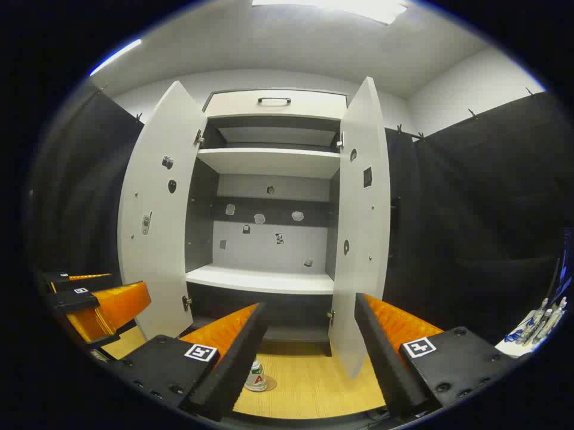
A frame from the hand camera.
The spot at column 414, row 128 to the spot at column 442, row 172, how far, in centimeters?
Around 139.8 centimeters
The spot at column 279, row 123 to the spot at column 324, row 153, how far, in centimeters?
Around 24.4 centimeters
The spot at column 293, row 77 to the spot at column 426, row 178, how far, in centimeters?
Around 215.4 centimeters
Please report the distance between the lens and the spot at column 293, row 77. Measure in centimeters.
Around 188.2 centimeters
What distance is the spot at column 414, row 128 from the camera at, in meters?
Around 1.811 meters
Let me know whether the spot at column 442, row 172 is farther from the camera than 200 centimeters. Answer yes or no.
No
